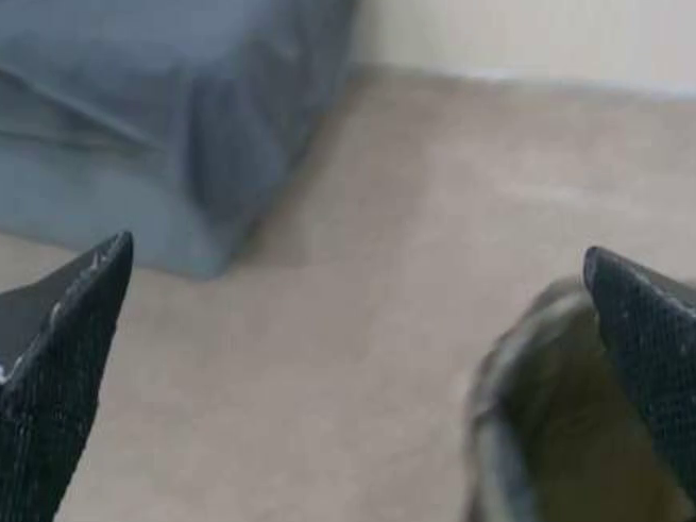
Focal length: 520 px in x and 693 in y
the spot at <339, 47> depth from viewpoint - 111.0 cm
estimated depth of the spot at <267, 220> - 93.4 cm
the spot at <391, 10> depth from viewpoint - 132.3 cm
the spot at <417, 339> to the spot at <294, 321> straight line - 17.4 cm
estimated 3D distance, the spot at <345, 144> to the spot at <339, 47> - 15.3 cm
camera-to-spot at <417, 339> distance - 73.1 cm
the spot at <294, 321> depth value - 75.9 cm
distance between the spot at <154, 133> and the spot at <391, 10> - 81.1 cm
